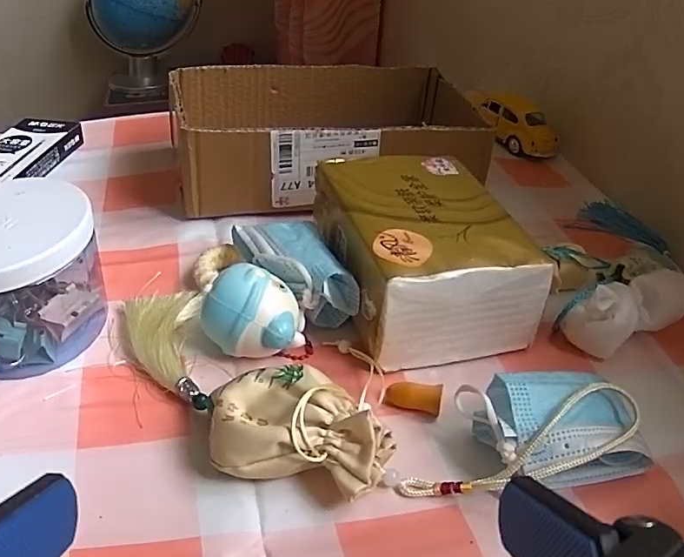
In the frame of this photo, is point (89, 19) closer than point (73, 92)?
Yes

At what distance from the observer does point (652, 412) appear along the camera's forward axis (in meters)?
0.315

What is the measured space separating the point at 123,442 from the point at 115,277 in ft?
0.447

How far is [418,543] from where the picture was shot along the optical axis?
246mm

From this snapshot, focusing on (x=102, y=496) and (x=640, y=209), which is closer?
(x=102, y=496)

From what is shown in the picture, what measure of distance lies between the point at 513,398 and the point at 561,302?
0.467 feet

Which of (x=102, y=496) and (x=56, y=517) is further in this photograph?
(x=102, y=496)

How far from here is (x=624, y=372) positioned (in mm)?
340

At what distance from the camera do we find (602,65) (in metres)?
0.517

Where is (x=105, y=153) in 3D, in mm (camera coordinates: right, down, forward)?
(-201, -110, 526)

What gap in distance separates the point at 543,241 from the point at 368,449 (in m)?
0.257

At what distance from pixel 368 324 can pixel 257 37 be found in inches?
46.35

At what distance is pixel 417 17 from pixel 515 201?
492mm

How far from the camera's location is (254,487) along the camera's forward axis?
0.263 meters

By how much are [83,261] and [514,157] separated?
1.311 feet

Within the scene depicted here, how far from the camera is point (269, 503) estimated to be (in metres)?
0.257

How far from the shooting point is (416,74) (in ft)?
1.790

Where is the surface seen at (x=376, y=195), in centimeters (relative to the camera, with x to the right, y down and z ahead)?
(1.9, -4.6, 35.9)

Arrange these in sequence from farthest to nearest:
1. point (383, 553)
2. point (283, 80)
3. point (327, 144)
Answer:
point (283, 80)
point (327, 144)
point (383, 553)

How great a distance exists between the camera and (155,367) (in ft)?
1.028

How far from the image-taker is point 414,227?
1.090 ft

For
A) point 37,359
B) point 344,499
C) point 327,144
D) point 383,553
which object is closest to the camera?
point 383,553

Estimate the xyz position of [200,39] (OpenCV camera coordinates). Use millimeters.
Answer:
(-296, -520, 1314)
